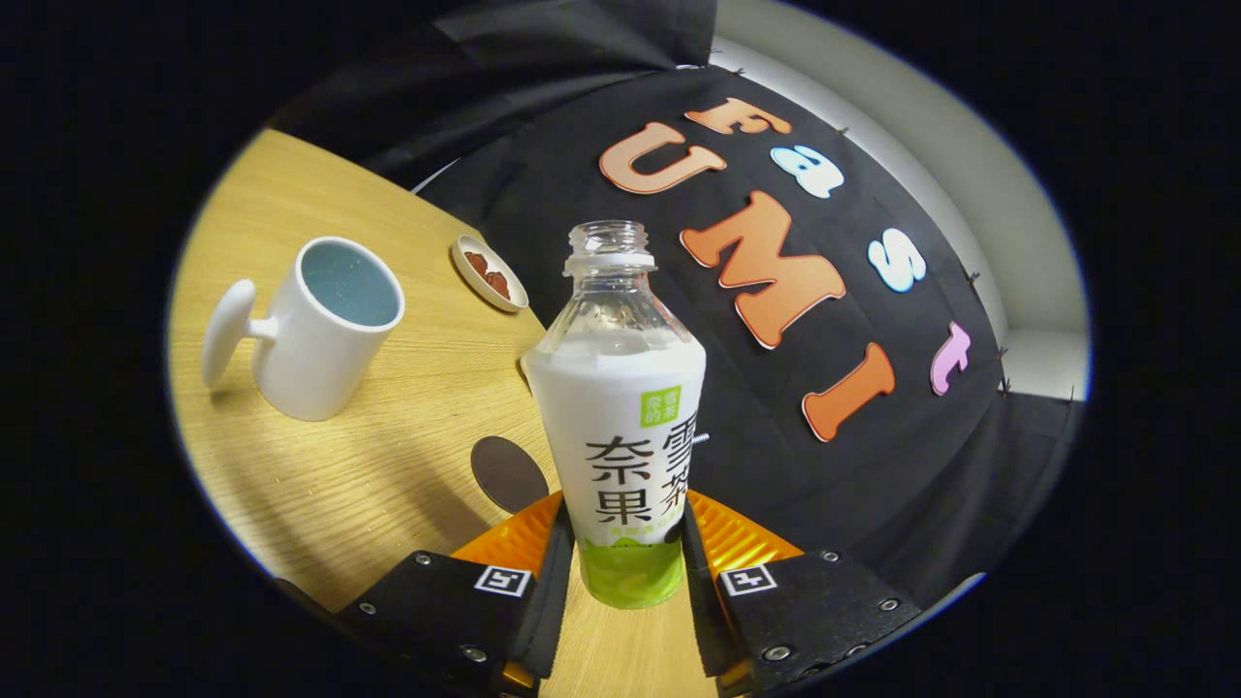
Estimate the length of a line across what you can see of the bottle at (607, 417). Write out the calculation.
Physical size ≈ 4.9 cm
Endpoints: (547, 435), (700, 391)
Size in pixels = √((700 - 547)² + (435 - 391)²) = 159 px
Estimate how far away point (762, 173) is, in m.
0.59
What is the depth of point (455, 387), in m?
0.30
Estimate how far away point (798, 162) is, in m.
0.58
